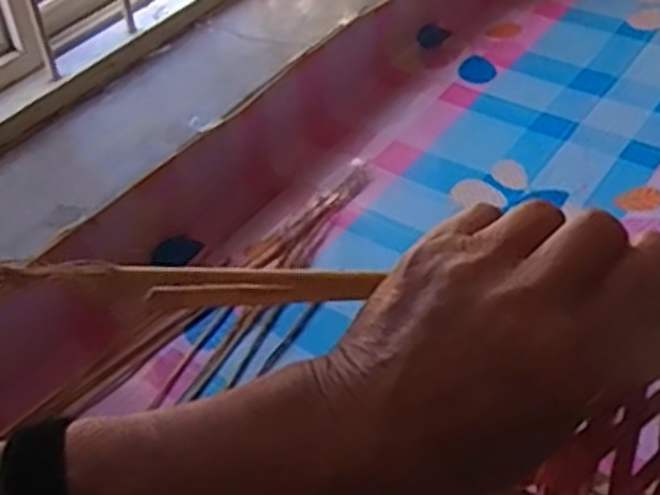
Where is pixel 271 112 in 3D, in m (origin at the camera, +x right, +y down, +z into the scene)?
(-0.087, -0.201, 1.263)

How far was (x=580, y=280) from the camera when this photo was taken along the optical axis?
26.5 centimetres

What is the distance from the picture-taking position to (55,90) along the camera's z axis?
1264mm

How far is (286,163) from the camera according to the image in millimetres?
1270

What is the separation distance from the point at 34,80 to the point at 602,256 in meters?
1.14

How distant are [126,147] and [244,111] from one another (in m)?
0.18

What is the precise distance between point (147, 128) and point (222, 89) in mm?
140

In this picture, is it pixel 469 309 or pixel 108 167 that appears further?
pixel 108 167

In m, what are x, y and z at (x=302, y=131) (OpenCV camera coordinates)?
(-0.043, -0.177, 1.296)

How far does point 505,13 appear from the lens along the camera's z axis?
1655mm

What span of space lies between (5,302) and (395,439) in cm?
80.5

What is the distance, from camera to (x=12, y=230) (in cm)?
107.7

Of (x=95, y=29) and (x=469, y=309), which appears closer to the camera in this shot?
(x=469, y=309)

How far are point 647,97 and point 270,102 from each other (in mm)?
625

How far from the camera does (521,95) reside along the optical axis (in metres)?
1.44

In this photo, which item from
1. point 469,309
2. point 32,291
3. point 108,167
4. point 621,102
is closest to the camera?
point 469,309

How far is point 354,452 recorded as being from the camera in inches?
10.38

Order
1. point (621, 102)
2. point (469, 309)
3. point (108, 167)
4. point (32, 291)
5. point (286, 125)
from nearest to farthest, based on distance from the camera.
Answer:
point (469, 309), point (32, 291), point (108, 167), point (286, 125), point (621, 102)

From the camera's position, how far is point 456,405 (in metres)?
0.25

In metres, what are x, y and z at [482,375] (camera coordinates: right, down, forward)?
(0.044, 0.037, 0.253)

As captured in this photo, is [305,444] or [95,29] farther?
[95,29]

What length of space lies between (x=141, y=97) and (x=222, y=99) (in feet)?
0.41

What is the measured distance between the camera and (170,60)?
53.38 inches
